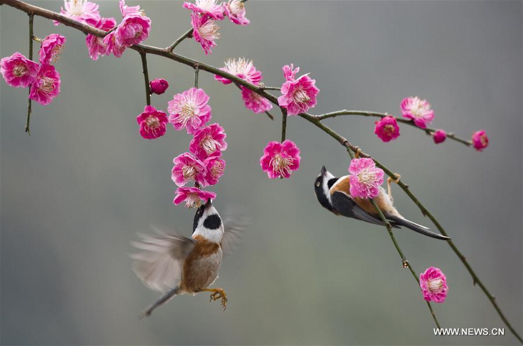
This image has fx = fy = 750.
how far away is the perched bird at x=362, y=206 from the pink plum blossom at x=297, y=92
In cm, please.

Approx. 14.3 centimetres.

For a 1 centimetre opening, is the pink plum blossom at x=297, y=92 narrow enough? Answer yes or no.

No.

Would a 4.9 centimetres slot accommodate the cluster of blossoms at x=199, y=147 widthwise? Answer yes or no.

Yes.

Ignore everything else; how wide is the perched bird at x=362, y=206 (cm)?

Approx. 4.1 centimetres.

Give an estimate of the overall length of the cluster of blossoms at x=199, y=147. In cm, please.

Approx. 7.5 centimetres.

How much length does the perched bird at x=362, y=206 have (cm)?

Approx. 11.2 centimetres.

the perched bird at x=362, y=206 or the pink plum blossom at x=297, y=92 nearer to camera

The pink plum blossom.

In this picture, how far from the camera is the thin twig at x=398, y=120 (cm)?

Approx. 53.3 centimetres.

